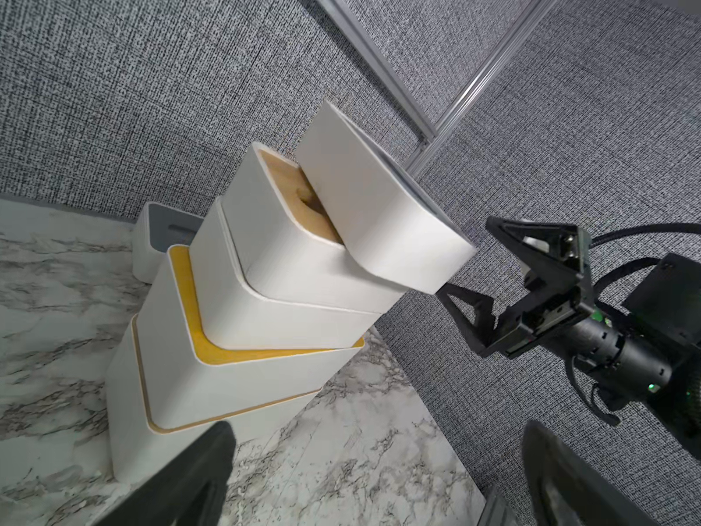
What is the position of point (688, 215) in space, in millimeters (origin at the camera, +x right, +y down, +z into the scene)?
(648, -85, 515)

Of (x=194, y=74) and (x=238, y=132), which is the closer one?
(x=194, y=74)

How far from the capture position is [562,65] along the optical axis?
2.203 ft

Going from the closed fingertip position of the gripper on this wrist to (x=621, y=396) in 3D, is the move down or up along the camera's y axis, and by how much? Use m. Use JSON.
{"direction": "down", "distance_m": 0.061}

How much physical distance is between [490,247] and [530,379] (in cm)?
30.6

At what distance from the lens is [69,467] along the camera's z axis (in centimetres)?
28.3

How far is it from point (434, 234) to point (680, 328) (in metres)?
0.22

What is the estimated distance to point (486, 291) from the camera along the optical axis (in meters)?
0.72

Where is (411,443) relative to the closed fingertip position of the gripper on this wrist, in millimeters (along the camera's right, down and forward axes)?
(120, 296, 497)

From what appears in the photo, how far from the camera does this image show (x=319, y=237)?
204 mm

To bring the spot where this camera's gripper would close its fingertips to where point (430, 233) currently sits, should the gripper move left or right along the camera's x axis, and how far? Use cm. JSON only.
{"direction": "right", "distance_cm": 5.1}

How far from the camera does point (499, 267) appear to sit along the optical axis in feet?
2.33

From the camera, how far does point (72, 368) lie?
0.34 m

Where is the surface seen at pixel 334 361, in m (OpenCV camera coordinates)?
(-0.018, 0.112, 0.356)

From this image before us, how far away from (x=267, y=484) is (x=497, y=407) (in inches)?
21.97

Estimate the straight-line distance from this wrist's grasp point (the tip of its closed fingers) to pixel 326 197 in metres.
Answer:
0.17

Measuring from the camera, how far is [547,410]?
2.035ft

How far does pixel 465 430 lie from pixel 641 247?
549 millimetres

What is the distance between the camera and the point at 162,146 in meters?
0.53

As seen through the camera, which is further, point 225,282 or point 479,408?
point 479,408

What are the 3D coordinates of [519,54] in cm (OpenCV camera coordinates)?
(43.7, -50.2, 73.2)

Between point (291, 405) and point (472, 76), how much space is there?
849mm

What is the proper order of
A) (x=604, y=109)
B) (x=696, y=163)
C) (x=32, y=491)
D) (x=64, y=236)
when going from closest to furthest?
(x=32, y=491) → (x=64, y=236) → (x=696, y=163) → (x=604, y=109)

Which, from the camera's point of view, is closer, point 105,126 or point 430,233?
point 430,233

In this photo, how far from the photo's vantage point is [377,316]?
32.5cm

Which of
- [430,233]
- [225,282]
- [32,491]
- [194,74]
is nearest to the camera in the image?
[430,233]

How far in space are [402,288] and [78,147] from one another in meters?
0.52
